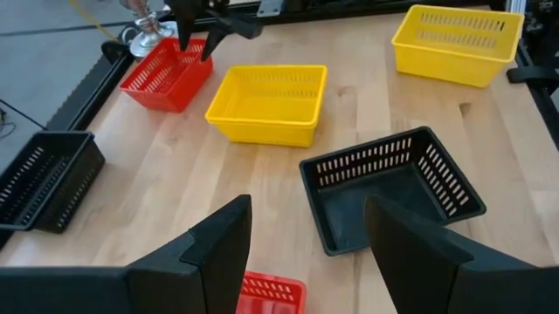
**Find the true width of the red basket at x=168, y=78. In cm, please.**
16 centimetres

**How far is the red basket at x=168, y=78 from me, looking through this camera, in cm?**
56 centimetres

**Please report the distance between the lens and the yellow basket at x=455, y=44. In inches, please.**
18 inches

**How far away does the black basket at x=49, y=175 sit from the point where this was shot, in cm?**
45 centimetres

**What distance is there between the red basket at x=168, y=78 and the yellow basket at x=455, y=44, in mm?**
524 millimetres

